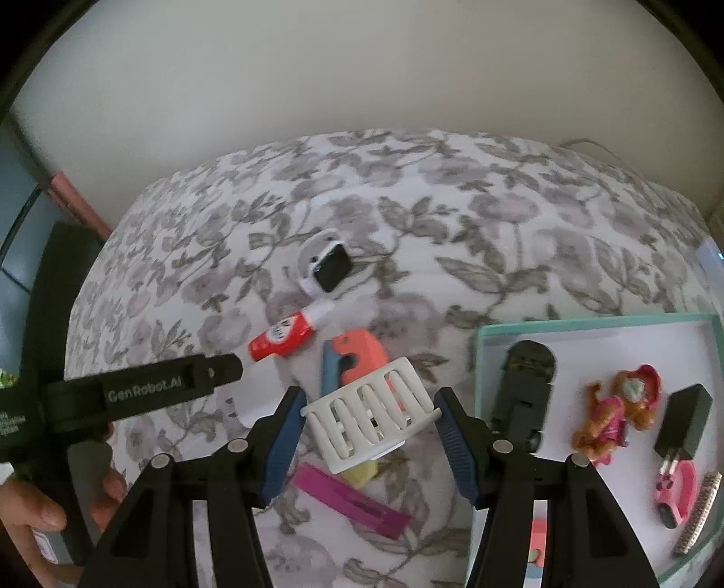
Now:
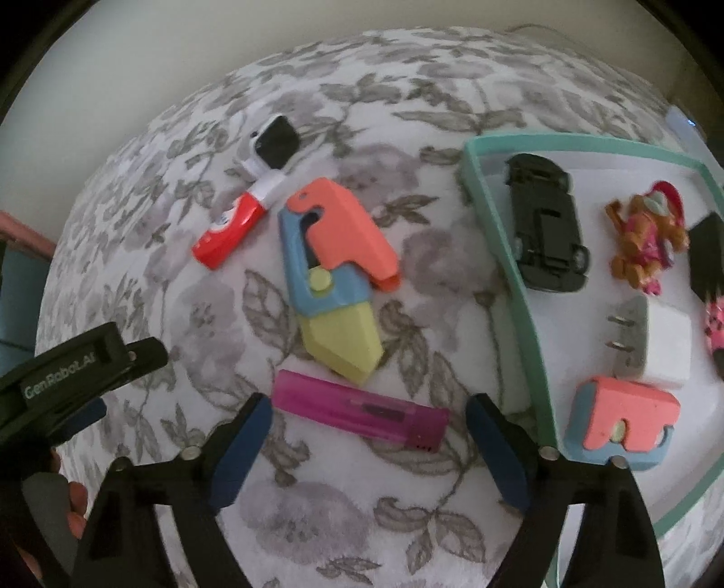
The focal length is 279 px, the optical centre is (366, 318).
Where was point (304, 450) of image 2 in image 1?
[306, 515]
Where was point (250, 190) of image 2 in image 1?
[303, 311]
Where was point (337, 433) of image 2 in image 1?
[333, 511]
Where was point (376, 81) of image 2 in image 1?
[429, 211]
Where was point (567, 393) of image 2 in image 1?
hidden
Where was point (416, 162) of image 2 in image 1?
[441, 320]
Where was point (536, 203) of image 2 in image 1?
[516, 395]
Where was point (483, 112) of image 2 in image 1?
[513, 272]
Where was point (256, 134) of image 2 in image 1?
[316, 259]
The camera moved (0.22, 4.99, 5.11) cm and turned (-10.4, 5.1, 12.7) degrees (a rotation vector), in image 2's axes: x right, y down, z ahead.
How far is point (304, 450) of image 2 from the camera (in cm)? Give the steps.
In image 1: (306, 515)
Lens distortion: too large to triangulate
Depth by eye: about 12.5 cm
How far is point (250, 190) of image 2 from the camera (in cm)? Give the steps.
In image 1: (303, 311)
Lens distortion: too large to triangulate
Depth by eye: about 14.8 cm
